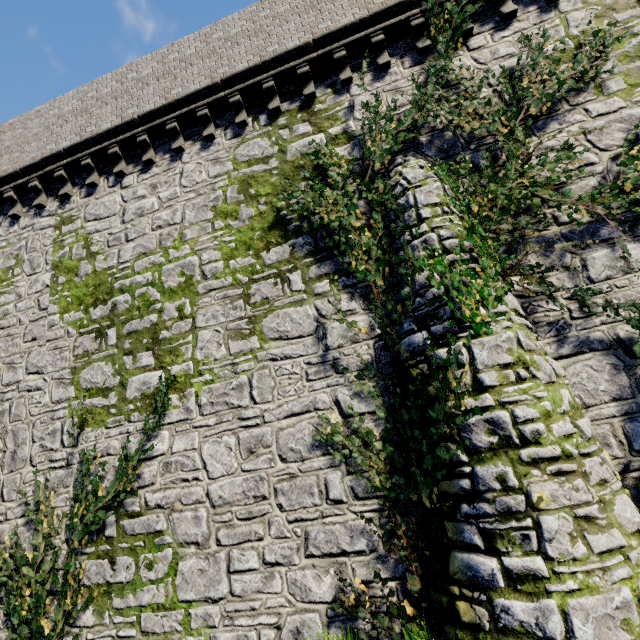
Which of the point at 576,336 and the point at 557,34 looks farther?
the point at 557,34

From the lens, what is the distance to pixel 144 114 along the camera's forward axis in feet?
30.4

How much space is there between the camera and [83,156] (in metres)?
9.69

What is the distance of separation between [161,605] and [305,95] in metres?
11.9

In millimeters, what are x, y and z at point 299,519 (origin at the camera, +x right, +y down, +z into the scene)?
(-381, 3711, 5953)

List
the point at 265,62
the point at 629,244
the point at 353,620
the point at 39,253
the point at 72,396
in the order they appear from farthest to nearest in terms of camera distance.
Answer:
the point at 39,253 → the point at 265,62 → the point at 72,396 → the point at 629,244 → the point at 353,620

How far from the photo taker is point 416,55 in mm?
8070

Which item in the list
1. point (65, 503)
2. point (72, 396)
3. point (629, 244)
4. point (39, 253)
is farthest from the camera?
point (39, 253)

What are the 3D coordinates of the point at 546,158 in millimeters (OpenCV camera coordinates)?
(4338, -3093, 6129)

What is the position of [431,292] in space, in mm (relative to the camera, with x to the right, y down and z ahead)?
(1998, -493, 5734)

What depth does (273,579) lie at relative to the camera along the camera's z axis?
5801 mm

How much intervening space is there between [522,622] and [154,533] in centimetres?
647

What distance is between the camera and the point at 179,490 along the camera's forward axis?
21.9 feet

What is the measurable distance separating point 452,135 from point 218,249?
6092 mm

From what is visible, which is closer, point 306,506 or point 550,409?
point 550,409

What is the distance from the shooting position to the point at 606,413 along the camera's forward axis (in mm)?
5227

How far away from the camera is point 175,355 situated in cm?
754

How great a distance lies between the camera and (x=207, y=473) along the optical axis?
6.61m

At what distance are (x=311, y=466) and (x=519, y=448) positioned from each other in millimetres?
3539

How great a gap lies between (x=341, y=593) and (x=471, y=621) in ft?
6.71

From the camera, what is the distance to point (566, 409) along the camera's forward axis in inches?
183

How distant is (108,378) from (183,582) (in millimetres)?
4736

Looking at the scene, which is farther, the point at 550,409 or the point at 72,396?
the point at 72,396
